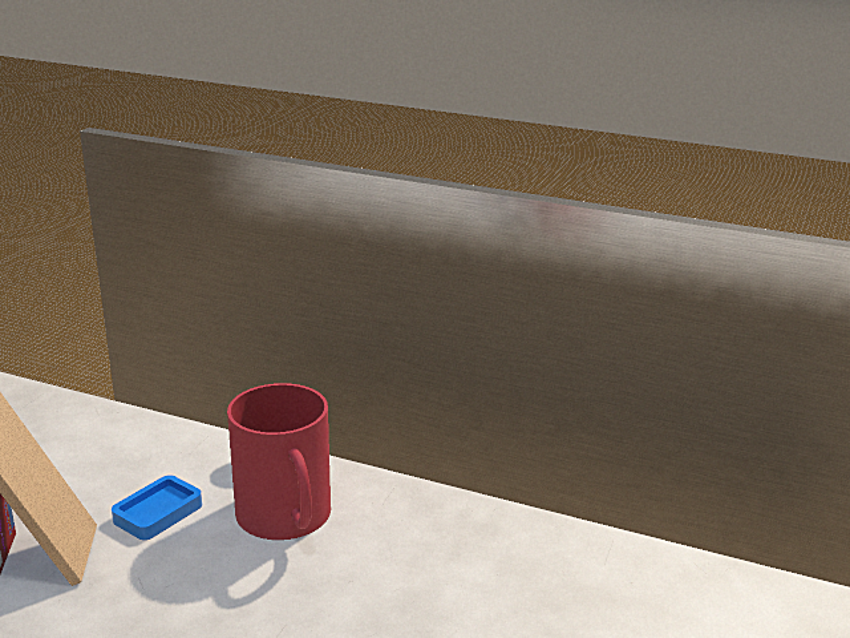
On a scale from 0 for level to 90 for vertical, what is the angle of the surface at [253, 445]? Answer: 90°
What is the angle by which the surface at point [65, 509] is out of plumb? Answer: 24°
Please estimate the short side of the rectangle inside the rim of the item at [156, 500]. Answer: 3.8 centimetres
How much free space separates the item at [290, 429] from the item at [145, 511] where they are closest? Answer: 3.3 centimetres
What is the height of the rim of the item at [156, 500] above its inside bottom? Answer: 0.8 centimetres
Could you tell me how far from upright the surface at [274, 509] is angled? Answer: 0°
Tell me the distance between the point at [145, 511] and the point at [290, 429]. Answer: 15.1 centimetres
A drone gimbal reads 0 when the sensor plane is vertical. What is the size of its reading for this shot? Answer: 26°
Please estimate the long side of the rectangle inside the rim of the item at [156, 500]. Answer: 6.0 centimetres
